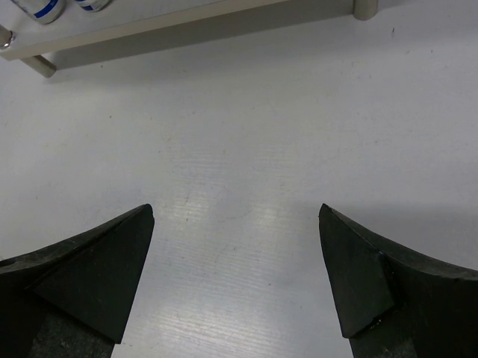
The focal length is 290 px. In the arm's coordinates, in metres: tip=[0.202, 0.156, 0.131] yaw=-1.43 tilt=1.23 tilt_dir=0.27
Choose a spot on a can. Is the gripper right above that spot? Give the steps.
Can: pixel (39, 13)
Spot straight below the gripper: (287, 242)
Gap right in the image: about -0.282 m
Gap up in the image: about 0.280 m
Image right, in the arm's axes = (cos(yaw), sin(yaw)) = (cos(-1.43), sin(-1.43)) = (0.140, -0.990)
Image up, in the arm's axes = (-sin(yaw), cos(yaw)) = (0.990, 0.140)
Move = gap right * image right + gap up * image up = -0.282 * (0.140, -0.990) + 0.280 * (0.990, 0.140) = (0.238, 0.318) m
Target = tip + move = (0.202, 0.156) + (0.238, 0.318) = (0.440, 0.474) m
Length of the move = sqrt(0.238^2 + 0.318^2) = 0.397 m
Lined up (within 0.02 m)? 0.397 >= 0.02, so no
